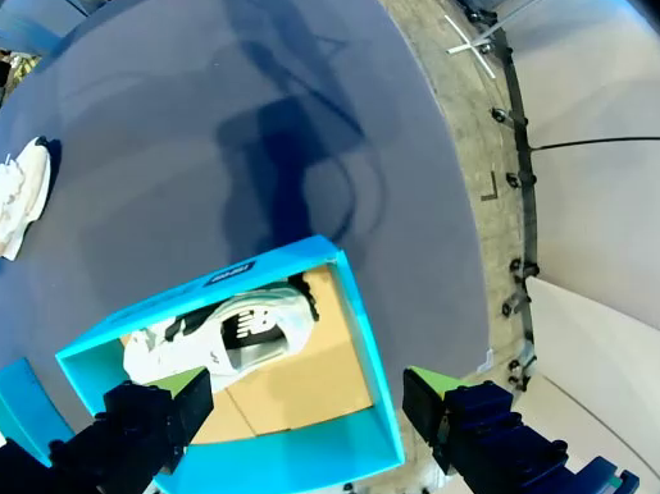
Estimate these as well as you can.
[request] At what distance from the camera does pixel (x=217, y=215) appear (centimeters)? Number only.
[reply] 32.9
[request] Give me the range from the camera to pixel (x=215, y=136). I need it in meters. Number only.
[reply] 0.315
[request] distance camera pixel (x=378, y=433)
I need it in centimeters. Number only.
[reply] 33.1
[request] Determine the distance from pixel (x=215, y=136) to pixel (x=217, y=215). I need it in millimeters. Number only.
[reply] 108
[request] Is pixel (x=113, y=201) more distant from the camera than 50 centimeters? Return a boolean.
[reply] False
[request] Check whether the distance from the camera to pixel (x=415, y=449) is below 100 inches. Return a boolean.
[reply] True
